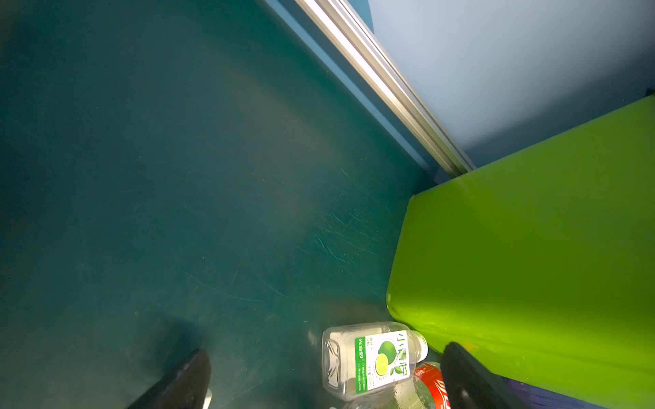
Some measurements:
[request] depth from camera for the surface at (301,361)
[reply] Depth: 10.0 inches.
[request] Please identify which of the surface at (265,207) and the surface at (153,355) is nearest the camera.
[reply] The surface at (153,355), by the look of it.
[request] Tell me the distance between the camera and the bin wall seen at (531,248).
[reply] It's 9.1 inches away.
[request] Now find how far the surface at (265,207) is from the lime-labelled bottle seen at (372,357).
[reply] 7.9 inches
[request] does the surface at (333,229) sit closer to the lens than the lime-labelled bottle seen at (372,357) does
[reply] No.
